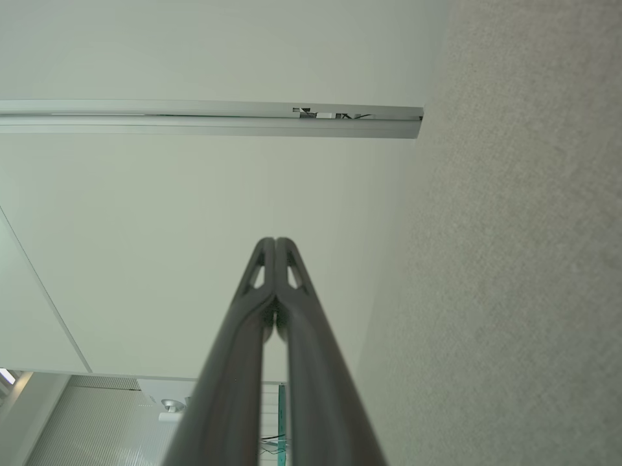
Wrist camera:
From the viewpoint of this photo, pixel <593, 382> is 6 in away.
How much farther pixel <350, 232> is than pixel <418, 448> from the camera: 18 in.
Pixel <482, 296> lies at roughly 9 in from the camera.
